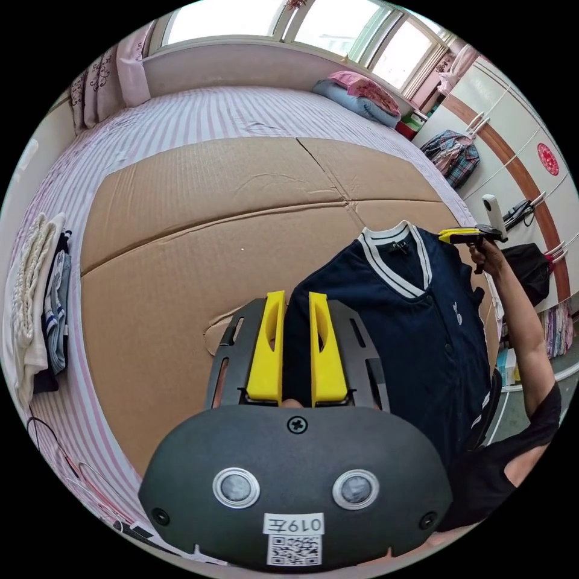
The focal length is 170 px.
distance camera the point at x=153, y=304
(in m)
0.161 metres
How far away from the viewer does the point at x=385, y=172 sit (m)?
0.406 metres
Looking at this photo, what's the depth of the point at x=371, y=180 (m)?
0.358 metres
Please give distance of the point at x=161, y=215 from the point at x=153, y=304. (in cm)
13.5 centimetres
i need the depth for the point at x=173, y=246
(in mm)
186 millimetres
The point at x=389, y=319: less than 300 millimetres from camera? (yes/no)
Yes
